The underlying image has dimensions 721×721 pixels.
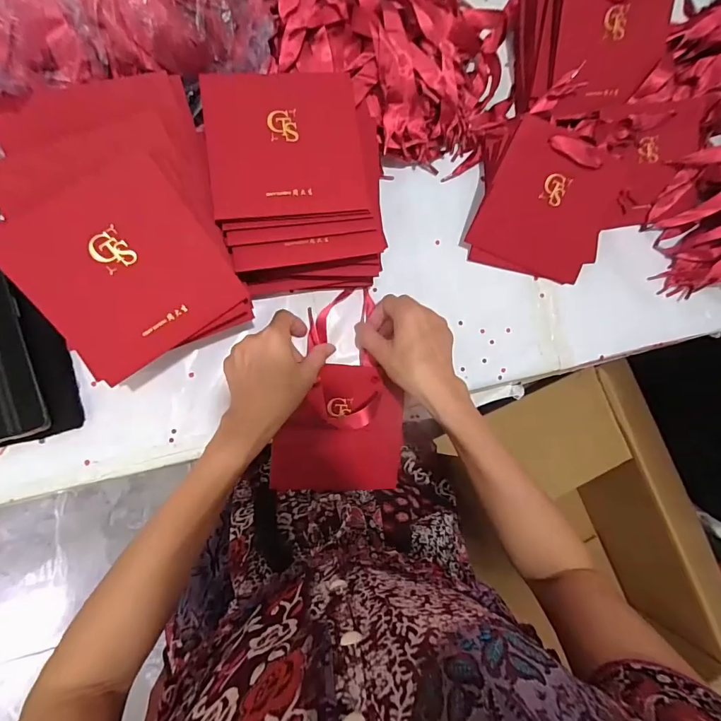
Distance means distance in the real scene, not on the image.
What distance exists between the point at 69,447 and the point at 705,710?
524 mm

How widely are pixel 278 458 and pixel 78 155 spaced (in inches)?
12.33

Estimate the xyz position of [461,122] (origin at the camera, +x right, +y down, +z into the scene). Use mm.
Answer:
(121, -283, 485)

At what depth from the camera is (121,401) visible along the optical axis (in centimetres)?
42.2

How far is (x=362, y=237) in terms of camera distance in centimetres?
39.6

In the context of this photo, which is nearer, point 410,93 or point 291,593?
point 291,593

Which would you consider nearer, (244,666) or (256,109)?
(244,666)

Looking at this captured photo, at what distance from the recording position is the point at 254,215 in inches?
14.48

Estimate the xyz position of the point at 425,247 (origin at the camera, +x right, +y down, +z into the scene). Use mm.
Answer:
(78, -135, 487)

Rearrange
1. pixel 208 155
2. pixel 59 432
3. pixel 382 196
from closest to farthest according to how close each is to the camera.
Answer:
pixel 208 155, pixel 59 432, pixel 382 196

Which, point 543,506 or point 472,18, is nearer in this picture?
point 543,506

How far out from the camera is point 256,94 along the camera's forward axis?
377mm

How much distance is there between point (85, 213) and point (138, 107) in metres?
0.100

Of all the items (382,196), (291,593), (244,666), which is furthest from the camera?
(382,196)

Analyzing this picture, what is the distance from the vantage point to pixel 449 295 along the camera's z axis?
1.598ft

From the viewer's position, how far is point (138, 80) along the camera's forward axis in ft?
1.122

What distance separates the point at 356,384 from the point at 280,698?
0.281m

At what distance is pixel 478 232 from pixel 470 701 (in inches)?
16.97

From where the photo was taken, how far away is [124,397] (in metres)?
0.422

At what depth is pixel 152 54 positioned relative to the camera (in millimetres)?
344

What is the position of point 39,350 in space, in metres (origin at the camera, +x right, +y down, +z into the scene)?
(-0.314, -0.010, 0.397)

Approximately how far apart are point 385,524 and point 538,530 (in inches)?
6.10

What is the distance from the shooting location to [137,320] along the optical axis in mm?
342
